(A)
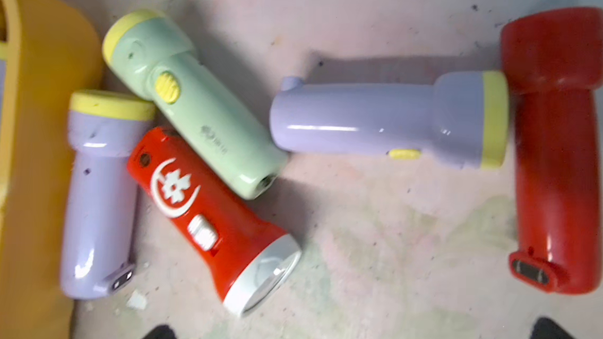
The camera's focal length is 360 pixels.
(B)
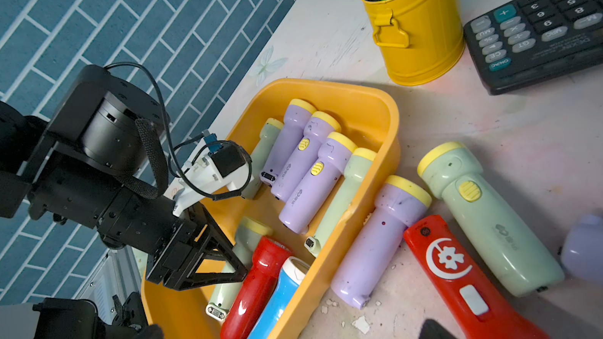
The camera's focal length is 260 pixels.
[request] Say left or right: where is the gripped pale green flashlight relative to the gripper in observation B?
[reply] Right
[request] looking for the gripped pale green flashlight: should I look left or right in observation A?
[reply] Left
